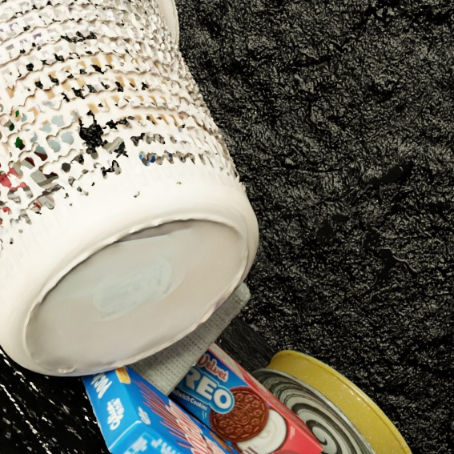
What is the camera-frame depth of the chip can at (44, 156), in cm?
90.9
